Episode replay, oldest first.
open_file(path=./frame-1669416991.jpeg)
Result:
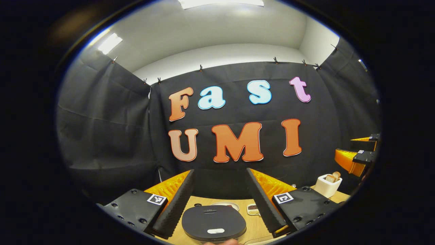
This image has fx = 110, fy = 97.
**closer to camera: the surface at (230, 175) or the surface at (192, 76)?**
the surface at (230, 175)

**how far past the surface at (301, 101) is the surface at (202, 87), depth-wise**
11.5 in

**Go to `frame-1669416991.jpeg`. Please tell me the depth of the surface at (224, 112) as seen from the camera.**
31.7 in

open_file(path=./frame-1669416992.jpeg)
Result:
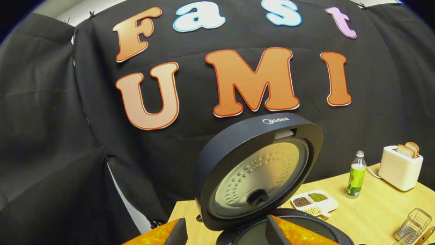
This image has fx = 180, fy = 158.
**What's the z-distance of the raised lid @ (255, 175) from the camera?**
9.8 in

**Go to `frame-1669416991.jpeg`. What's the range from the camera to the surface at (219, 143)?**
30.3 in

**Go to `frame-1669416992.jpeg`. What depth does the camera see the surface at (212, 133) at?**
27.2 in

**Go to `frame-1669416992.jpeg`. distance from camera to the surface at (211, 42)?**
25.5 in

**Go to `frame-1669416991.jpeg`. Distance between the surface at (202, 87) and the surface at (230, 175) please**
33.9 in

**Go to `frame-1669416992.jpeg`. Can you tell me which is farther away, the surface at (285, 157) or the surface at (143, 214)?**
the surface at (143, 214)

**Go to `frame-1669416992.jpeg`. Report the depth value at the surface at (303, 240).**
3.1 in

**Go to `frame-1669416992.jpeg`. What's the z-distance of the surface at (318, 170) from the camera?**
25.7 in

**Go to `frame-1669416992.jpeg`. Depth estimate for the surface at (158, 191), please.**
33.4 in

